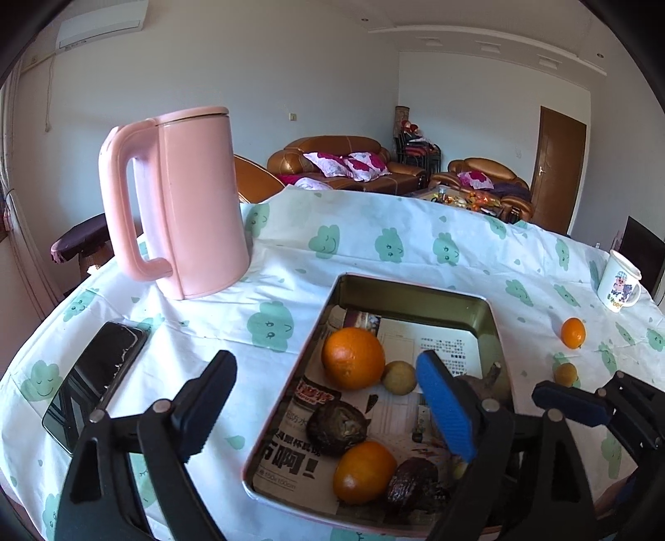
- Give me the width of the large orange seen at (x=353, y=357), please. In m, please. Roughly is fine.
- 0.04 meters
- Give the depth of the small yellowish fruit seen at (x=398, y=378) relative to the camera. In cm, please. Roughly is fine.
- Estimated at 17 centimeters.
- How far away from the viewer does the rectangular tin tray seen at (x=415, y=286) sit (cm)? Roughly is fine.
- Its depth is about 22 centimeters.
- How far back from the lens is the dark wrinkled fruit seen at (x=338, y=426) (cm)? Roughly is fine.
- Estimated at 13 centimeters.
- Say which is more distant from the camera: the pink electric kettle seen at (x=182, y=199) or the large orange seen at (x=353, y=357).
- I'd go with the pink electric kettle.
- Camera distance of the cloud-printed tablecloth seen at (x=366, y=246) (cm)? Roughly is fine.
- 37 centimeters from the camera.
